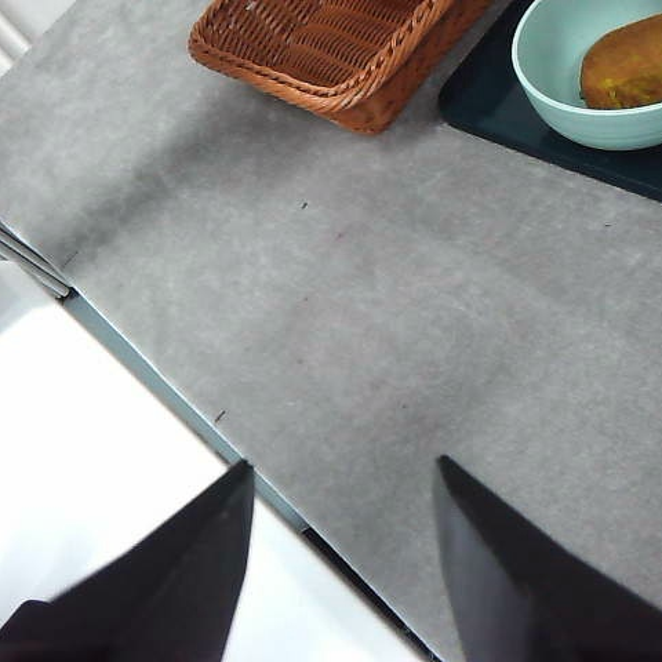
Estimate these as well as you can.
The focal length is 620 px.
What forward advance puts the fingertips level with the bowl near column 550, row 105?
23.5 centimetres.

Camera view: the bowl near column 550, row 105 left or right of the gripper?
Right.

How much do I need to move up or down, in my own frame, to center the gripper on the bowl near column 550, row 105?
6.3 centimetres up.

